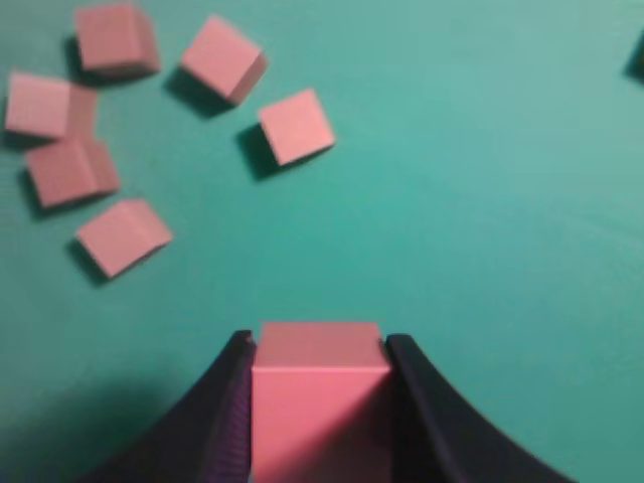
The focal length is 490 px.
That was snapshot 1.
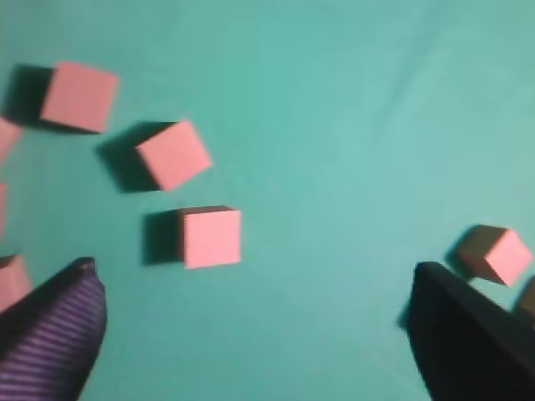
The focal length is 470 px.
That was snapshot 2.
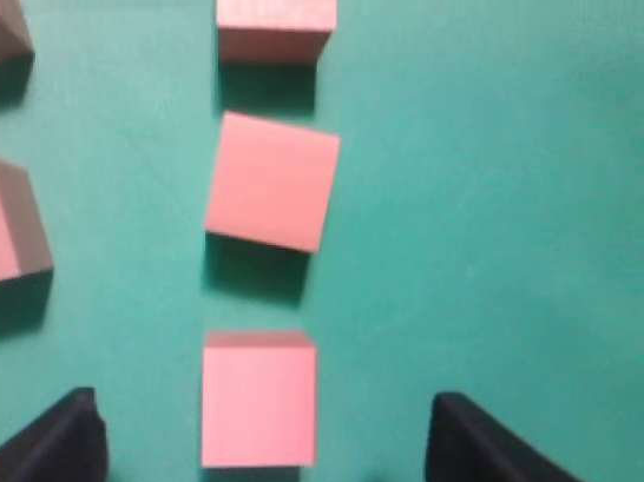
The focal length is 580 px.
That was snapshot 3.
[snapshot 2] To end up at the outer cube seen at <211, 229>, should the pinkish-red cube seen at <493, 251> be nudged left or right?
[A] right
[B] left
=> B
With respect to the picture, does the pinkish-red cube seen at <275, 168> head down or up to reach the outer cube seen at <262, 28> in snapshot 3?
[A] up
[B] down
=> A
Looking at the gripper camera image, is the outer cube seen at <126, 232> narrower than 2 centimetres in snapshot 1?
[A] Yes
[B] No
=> B
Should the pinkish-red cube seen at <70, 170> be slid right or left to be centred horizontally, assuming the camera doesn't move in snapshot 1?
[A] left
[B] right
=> B
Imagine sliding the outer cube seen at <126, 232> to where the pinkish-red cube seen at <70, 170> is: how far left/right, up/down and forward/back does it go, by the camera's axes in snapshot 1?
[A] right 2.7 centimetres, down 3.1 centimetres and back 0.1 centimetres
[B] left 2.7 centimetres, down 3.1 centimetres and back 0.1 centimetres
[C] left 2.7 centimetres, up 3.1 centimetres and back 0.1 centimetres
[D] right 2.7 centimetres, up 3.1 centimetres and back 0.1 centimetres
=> C
